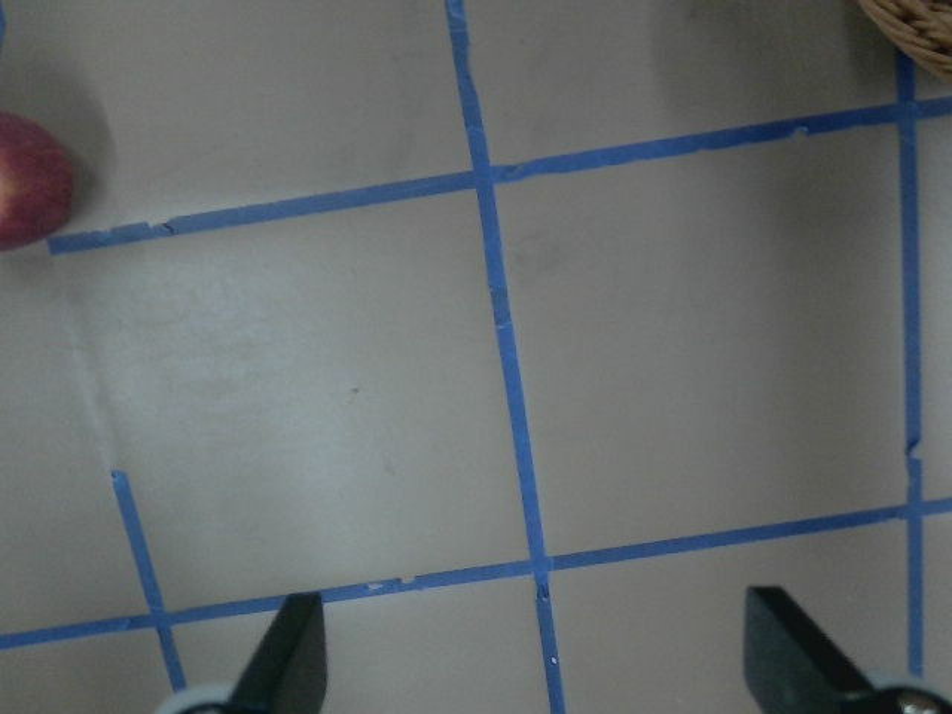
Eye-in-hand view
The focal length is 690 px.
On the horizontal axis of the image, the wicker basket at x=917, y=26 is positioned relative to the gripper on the right.
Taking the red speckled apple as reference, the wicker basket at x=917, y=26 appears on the right side in the photo.
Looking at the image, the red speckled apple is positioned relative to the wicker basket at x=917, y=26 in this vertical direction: down.
